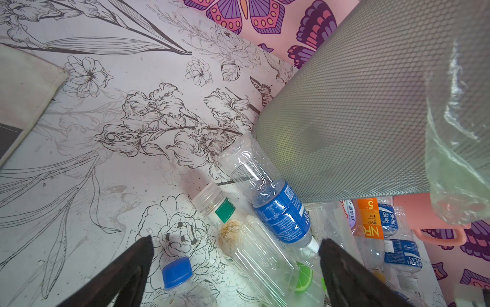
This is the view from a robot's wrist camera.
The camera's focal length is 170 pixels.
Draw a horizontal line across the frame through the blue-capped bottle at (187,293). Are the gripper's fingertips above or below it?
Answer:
above
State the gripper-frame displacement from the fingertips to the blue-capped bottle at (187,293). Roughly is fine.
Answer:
left by 2 in, down by 6 in and forward by 2 in
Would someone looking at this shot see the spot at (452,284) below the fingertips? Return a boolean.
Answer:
true
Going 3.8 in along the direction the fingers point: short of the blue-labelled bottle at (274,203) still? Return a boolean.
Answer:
true
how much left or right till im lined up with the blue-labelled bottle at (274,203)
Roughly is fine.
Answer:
right by 2 in
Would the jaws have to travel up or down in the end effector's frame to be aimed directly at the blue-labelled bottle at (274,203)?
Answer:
down
